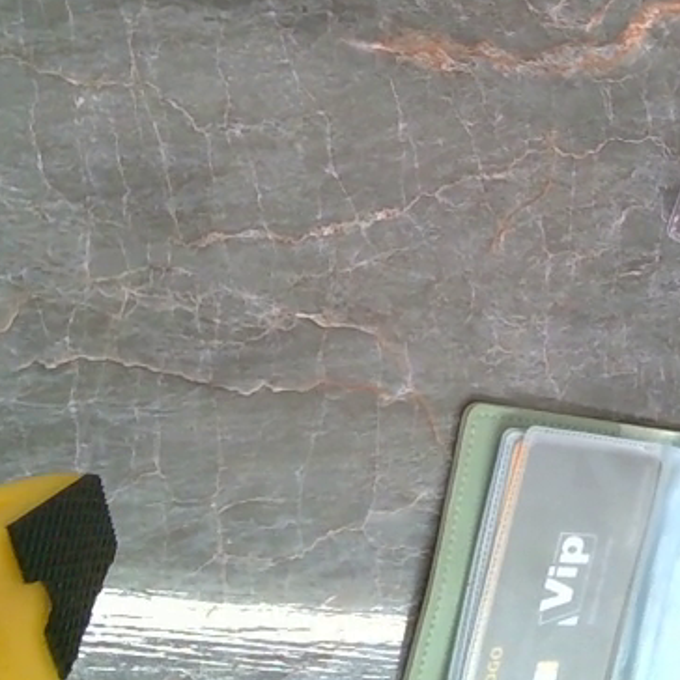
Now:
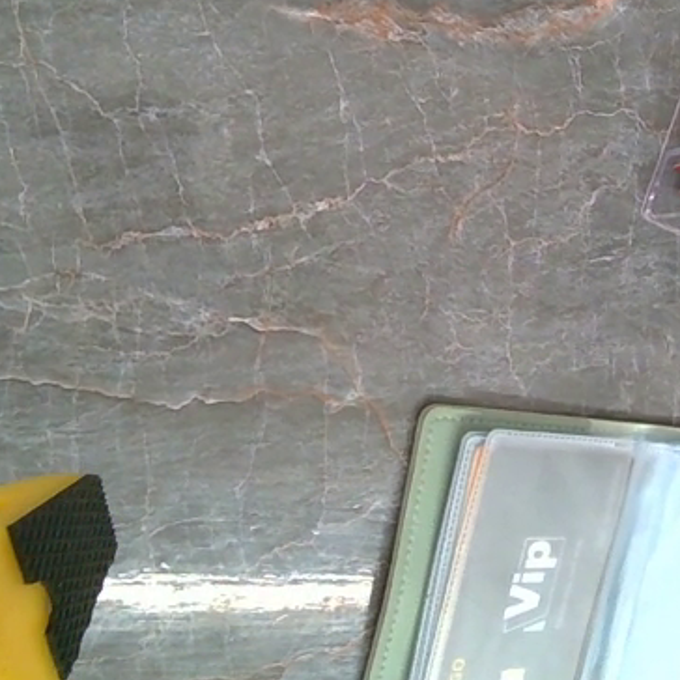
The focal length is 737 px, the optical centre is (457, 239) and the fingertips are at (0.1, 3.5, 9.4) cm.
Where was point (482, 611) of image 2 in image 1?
[519, 602]
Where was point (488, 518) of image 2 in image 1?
[525, 511]
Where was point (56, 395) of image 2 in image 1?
[144, 376]
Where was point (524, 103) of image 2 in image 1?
[560, 129]
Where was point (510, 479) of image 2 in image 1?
[547, 474]
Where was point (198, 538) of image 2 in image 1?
[262, 517]
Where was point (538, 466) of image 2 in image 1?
[573, 463]
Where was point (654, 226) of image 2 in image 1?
[679, 245]
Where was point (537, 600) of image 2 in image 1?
[570, 595]
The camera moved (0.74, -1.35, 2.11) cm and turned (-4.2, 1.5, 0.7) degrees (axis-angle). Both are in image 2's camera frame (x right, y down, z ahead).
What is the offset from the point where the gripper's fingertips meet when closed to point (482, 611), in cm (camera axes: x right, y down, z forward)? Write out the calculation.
Same point in image 1: (519, 602)
Lens distortion: small
Without the rotation = (519, 602) rotated by (4.2, -1.5, -0.7) degrees = (502, 536)
Disparity in y = 536 - 611 = -75 px
Pixels from centre = 536 - 239 = 297 px
Depth = (focal length × move down - pixels from centre × move ahead) / disparity = (737 × (-1.35) - 297 × 2.11) / (-75) = (-994.95 - 626.67) / (-75) = -1621.62 / (-75) = 21.6 cm
Right of the camera = (x - centre x) × depth / focal length = (482 - 457) × 21.6 / 737 = 0.7 cm
Down from the camera = (y - centre y) × depth / focal length = (611 - 239) × 21.6 / 737 = 10.9 cm
From the fingertips = (right, down, depth) - fingertips = (0.7, 10.9, 21.6) - (0.1, 3.5, 9.4) = (0.6, 7.4, 12.2) cm
Would the fingertips close on that exact spot? no
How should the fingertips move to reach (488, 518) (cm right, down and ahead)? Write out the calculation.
Same point in image 1: (525, 511)
Lens distortion: small
Without the rotation = (525, 511) rotated by (4.2, -1.5, -0.7) degrees = (507, 450)
Disparity in y = 450 - 518 = -68 px
Pixels from centre = 450 - 239 = 211 px
Depth = (focal length × move down - pixels from centre × move ahead) / disparity = (737 × (-1.35) - 211 × 2.11) / (-68) = (-994.95 - 445.21) / (-68) = -1440.16 / (-68) = 21.2 cm
Right of the camera = (x - centre x) × depth / focal length = (488 - 457) × 21.2 / 737 = 0.9 cm
Down from the camera = (y - centre y) × depth / focal length = (518 - 239) × 21.2 / 737 = 8.0 cm
From the fingertips = (right, down, depth) - fingertips = (0.9, 8.0, 21.2) - (0.1, 3.5, 9.4) = (0.8, 4.5, 11.8) cm
Would the fingertips close on that exact spot? no
